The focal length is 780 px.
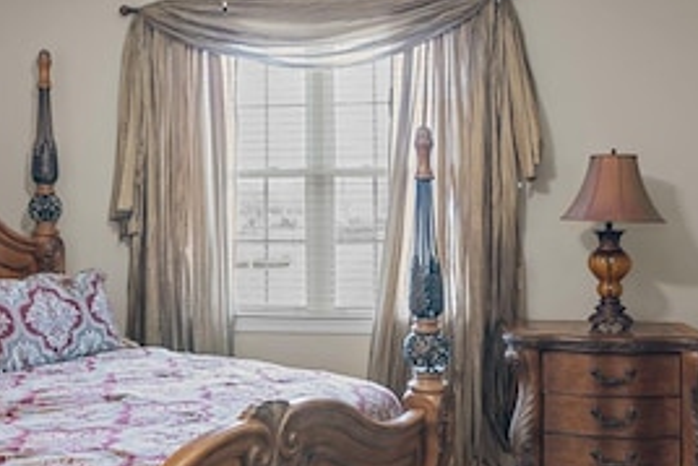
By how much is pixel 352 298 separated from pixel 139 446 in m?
2.06

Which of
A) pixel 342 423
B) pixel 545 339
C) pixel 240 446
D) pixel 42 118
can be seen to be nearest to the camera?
pixel 240 446

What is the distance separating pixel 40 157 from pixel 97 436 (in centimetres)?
221

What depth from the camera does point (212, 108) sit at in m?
3.81

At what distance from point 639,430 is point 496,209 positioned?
1106 millimetres

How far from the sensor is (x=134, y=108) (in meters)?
3.81

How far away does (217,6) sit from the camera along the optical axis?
381 centimetres

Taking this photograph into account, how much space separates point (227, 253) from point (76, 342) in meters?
0.92

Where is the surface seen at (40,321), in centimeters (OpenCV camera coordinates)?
(-126, 36, 306)

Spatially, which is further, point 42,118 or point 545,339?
point 42,118

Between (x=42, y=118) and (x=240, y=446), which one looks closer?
(x=240, y=446)

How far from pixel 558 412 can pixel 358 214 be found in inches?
51.7

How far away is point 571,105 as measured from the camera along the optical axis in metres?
3.75

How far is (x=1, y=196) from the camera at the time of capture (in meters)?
4.00

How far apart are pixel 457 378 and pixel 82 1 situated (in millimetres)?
2678

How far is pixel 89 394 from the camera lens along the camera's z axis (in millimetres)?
2507

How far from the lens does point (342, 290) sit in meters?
3.91

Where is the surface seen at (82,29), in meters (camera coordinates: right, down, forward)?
(-1.40, -1.06, 3.93)

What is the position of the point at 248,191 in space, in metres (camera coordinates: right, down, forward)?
(-0.53, -0.22, 3.96)

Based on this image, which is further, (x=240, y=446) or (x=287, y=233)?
(x=287, y=233)

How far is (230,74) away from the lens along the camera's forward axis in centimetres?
388

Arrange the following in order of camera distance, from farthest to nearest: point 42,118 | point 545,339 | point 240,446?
point 42,118 > point 545,339 > point 240,446

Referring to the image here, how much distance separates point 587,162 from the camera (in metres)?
3.73
